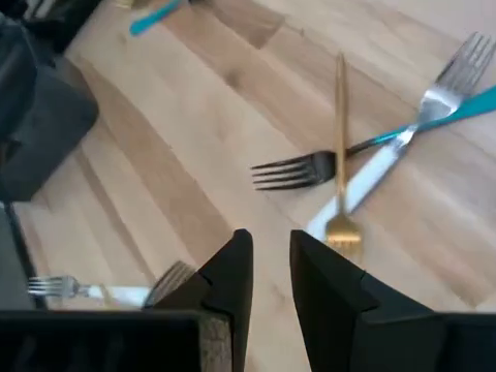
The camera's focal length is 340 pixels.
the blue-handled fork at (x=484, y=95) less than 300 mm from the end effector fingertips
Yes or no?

yes

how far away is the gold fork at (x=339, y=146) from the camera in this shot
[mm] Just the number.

258

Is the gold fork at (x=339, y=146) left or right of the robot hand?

right

